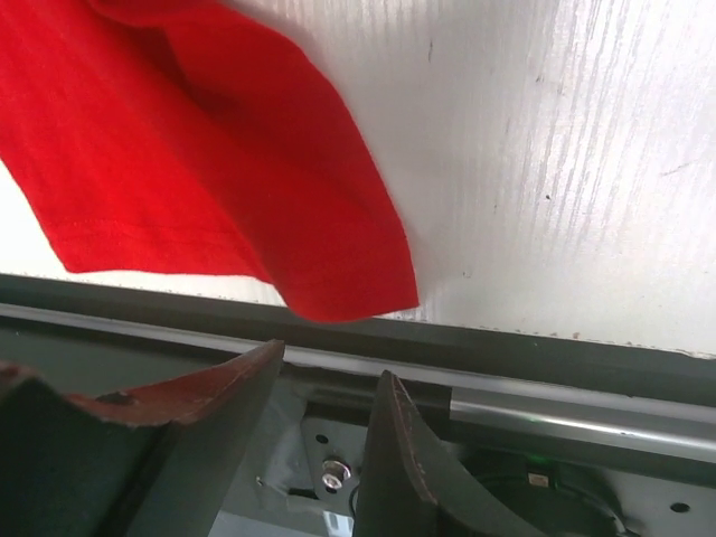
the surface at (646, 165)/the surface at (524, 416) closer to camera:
The surface at (646, 165).
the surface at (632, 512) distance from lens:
6.4 in.
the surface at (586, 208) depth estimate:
5.4 in.
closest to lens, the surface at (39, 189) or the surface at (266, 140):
The surface at (266, 140).
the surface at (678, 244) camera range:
5.5 in.
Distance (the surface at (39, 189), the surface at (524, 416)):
8.5 in.
